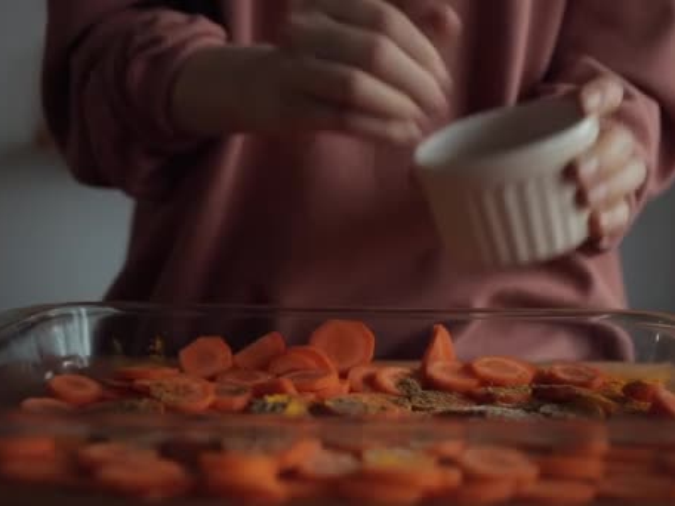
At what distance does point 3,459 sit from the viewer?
31 centimetres

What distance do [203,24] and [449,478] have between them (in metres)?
0.37

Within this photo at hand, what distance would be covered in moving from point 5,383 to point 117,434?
0.19 m

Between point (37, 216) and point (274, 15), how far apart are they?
0.77 metres

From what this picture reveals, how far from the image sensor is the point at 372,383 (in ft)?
1.55

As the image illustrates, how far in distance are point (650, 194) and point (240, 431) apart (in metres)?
0.41

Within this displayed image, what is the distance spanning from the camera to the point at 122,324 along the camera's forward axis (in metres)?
0.54

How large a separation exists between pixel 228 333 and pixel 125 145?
5.4 inches

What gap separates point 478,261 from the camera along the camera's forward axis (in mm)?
419

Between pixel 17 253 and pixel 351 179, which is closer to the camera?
pixel 351 179

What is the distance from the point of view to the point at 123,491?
30 centimetres

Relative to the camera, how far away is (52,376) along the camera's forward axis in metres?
0.50

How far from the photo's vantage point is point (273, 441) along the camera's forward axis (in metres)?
0.30

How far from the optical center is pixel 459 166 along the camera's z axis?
1.27ft

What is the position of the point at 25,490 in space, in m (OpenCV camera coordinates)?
(-0.10, 0.07, 0.31)

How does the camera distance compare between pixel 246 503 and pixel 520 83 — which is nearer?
pixel 246 503

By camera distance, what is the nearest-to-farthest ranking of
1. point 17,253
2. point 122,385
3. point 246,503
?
1. point 246,503
2. point 122,385
3. point 17,253

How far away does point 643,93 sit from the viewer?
0.60m

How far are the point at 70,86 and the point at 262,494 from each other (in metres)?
0.41

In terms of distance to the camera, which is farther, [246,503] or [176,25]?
[176,25]

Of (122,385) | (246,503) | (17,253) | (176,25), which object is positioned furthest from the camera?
(17,253)

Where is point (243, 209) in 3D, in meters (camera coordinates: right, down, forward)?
(-0.06, -0.03, 0.62)

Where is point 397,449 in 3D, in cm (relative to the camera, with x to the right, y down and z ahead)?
(2, 6, 30)
